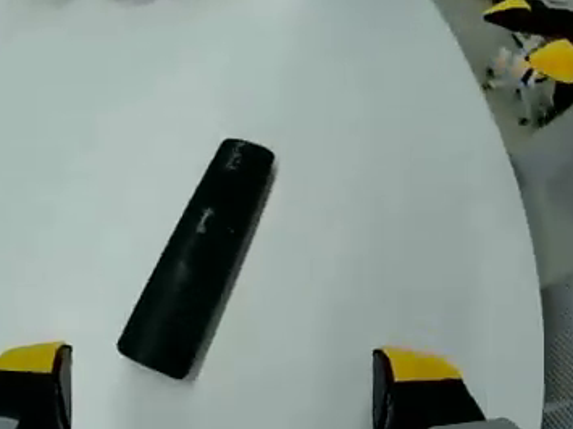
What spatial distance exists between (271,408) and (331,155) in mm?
179

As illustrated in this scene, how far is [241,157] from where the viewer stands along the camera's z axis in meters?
0.22

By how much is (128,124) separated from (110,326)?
15.1 centimetres

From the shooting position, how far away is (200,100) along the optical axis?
10.17 inches

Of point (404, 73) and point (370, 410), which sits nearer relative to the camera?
point (370, 410)

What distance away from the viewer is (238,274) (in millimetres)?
193

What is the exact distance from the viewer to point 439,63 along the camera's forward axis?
0.38m

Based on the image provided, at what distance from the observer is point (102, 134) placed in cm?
22.2

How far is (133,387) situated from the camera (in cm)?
14.7

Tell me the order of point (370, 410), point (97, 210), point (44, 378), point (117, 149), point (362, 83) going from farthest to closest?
point (362, 83) > point (117, 149) > point (97, 210) > point (370, 410) > point (44, 378)

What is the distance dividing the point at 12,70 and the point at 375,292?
1.262 feet

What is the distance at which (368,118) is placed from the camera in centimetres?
28.7

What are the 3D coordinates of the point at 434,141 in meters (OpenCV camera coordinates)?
(0.141, -0.064, 0.293)

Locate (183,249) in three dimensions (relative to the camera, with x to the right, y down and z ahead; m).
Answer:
(-0.055, 0.020, 0.178)

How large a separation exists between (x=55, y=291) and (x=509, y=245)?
1.102 feet

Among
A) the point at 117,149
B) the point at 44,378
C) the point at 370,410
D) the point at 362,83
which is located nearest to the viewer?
the point at 44,378

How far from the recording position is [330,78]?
12.16 inches

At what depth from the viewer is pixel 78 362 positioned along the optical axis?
5.72 inches

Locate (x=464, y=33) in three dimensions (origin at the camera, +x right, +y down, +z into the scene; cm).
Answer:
(176.8, -161.0, 258.0)

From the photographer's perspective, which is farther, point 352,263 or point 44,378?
point 352,263

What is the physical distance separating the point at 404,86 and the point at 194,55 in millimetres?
218

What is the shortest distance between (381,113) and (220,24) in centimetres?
20.0

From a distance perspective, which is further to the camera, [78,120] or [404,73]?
[404,73]
